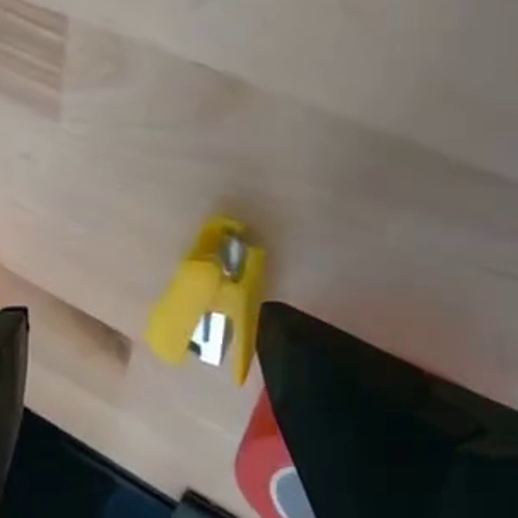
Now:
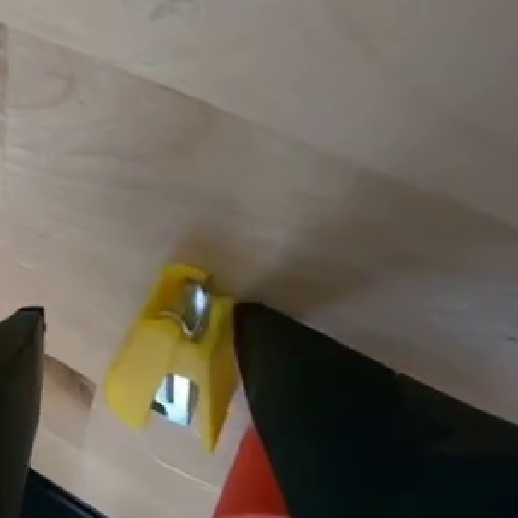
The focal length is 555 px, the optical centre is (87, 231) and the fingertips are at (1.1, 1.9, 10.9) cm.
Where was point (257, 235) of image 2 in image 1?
[283, 192]
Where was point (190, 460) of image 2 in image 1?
[218, 404]
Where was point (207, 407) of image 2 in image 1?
[241, 342]
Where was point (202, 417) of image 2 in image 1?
[235, 353]
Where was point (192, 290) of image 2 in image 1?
[229, 240]
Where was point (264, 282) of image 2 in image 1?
[289, 234]
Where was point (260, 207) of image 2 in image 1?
[285, 167]
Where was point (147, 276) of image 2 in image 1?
[186, 232]
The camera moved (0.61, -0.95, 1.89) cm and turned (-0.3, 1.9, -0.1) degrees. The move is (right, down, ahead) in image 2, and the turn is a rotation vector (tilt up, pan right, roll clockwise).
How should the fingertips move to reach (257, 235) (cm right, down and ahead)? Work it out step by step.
Match in image 1: (283, 192)
Lens distortion: small
Corrected for the turn = (283, 192) rotated by (0.3, -1.9, 0.1) degrees = (263, 190)
Shift in y = 190 − 235 = -45 px
Pixels from centre = 190 − 231 = -41 px
Depth = (focal length × move down − pixels from centre × move ahead) ÷ shift = (555 × (-0.95) − (-41) × 1.89) ÷ (-45) = (-527.25 − (-77.49)) ÷ (-45) = -449.76 ÷ (-45) = 10.0 cm
Right of the camera = (x − centre x) × depth ÷ focal length = (257 − 87) × 10.0 ÷ 555 = 3.1 cm
Down from the camera = (y − centre y) × depth ÷ focal length = (235 − 231) × 10.0 ÷ 555 = 0.1 cm
From the fingertips = (right, down, depth) − fingertips = (3.1, 0.1, 10.0) − (1.1, 1.9, 10.9) = (2.0, -1.8, -0.9) cm
Would closing now pinch that exact spot? no
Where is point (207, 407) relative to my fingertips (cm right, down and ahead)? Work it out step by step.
Match in image 1: (241, 342)
Lens distortion: small
Corrected for the turn = (241, 342) rotated by (0.3, -1.9, 0.1) degrees = (221, 338)
Shift in y = 338 − 407 = -69 px
Pixels from centre = 338 − 231 = 107 px
Depth = (focal length × move down − pixels from centre × move ahead) ÷ shift = (555 × (-0.95) − 107 × 1.89) ÷ (-69) = (-527.25 − 202.23) ÷ (-69) = -729.48 ÷ (-69) = 10.6 cm
Right of the camera = (x − centre x) × depth ÷ focal length = (207 − 87) × 10.6 ÷ 555 = 2.3 cm
Down from the camera = (y − centre y) × depth ÷ focal length = (407 − 231) × 10.6 ÷ 555 = 3.4 cm
From the fingertips = (right, down, depth) − fingertips = (2.3, 3.4, 10.6) − (1.1, 1.9, 10.9) = (1.2, 1.5, -0.3) cm
Would closing now pinch that exact spot? maybe
